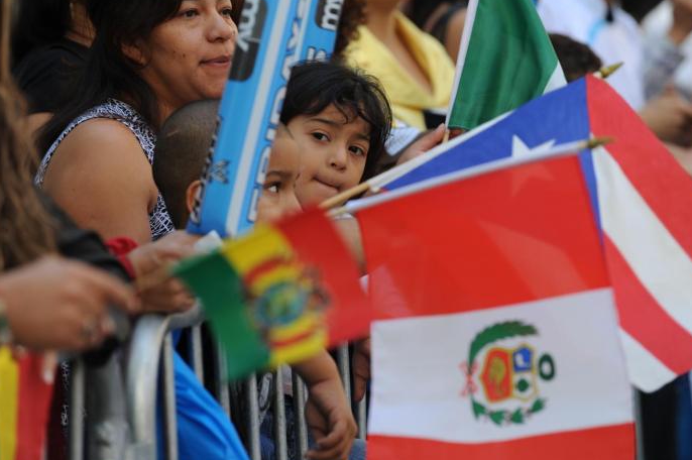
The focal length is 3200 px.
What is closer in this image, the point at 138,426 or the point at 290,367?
the point at 138,426

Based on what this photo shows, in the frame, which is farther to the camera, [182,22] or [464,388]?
[182,22]

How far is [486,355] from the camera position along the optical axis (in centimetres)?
670

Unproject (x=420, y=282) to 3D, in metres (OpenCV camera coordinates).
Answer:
(0.16, 0.11, 6.72)

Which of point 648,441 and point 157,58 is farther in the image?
point 648,441

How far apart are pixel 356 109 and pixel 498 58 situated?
0.49 meters

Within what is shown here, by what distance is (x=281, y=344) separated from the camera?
5.24 metres

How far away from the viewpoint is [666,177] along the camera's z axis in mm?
8235

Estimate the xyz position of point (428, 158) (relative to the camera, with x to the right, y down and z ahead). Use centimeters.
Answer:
(19, -16, 741)

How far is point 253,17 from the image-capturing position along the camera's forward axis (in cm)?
687

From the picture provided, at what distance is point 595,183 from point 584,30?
21.1ft

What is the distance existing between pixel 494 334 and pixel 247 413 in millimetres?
938

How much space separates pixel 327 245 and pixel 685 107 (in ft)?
28.2

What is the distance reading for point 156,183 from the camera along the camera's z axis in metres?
7.99

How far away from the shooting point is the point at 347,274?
18.0ft

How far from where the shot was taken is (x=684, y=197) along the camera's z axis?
329 inches

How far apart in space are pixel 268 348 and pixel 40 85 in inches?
165

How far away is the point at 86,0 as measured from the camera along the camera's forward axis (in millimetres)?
8896

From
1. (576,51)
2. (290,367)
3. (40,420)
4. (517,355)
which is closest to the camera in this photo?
(40,420)

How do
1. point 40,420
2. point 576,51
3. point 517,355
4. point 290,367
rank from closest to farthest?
point 40,420
point 517,355
point 290,367
point 576,51

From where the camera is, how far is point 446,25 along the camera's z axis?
44.5 ft

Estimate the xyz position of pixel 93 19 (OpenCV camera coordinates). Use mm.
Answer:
(-695, -579, 8810)

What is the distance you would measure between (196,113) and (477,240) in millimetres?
1354
